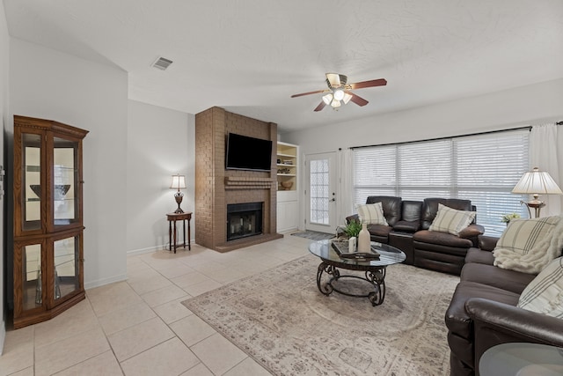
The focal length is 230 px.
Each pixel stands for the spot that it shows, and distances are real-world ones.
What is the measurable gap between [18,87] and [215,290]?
9.64 ft

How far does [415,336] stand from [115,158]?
370 centimetres

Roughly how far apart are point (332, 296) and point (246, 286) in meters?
1.01

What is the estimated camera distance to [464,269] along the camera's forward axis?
2221 mm

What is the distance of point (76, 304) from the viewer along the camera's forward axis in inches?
94.0

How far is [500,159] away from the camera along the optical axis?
372 cm

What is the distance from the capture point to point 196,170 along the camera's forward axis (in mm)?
4820

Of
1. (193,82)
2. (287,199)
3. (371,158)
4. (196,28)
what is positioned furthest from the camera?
(287,199)

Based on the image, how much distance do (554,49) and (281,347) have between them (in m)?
4.11

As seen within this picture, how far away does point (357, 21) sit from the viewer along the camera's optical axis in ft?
6.89

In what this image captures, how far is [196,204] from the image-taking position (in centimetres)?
479

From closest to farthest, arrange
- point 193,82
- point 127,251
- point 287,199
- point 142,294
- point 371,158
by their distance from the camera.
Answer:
point 142,294
point 193,82
point 127,251
point 371,158
point 287,199

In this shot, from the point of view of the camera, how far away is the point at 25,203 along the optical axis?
212cm

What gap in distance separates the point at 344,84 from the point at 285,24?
118 centimetres

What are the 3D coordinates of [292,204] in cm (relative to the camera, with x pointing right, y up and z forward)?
(30, -45, 629)

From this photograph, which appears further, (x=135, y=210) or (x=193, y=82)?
(x=135, y=210)

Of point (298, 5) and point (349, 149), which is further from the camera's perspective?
point (349, 149)

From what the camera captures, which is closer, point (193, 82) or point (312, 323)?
point (312, 323)

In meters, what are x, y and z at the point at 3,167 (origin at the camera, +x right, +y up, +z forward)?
(-2.52, 0.18, 2.11)

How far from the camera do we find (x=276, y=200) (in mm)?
5695

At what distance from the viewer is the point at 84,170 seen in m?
2.72

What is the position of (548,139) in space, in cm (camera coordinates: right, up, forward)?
(376, 68, 327)

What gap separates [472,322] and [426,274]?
84.7 inches
